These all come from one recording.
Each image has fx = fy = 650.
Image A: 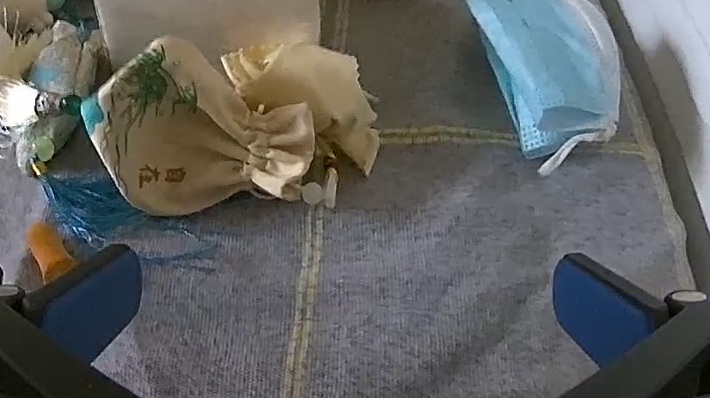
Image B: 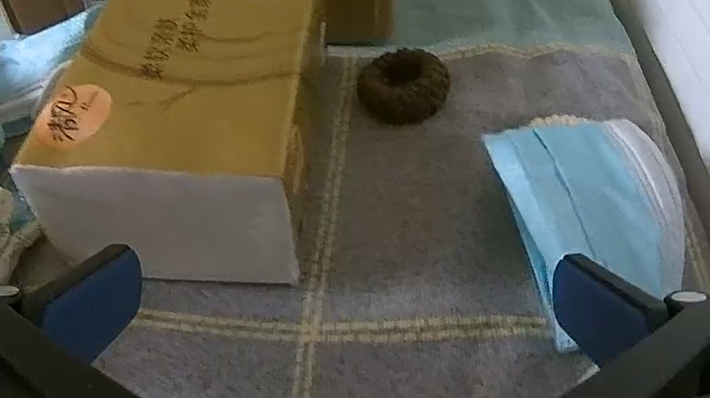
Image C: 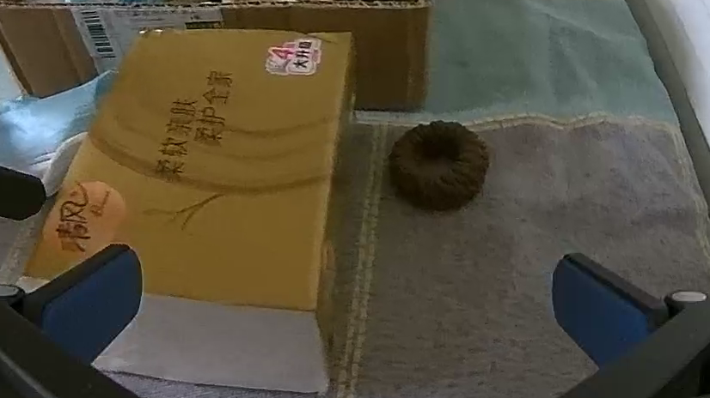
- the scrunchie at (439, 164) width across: 43 millimeters
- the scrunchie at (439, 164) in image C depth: 275 millimeters
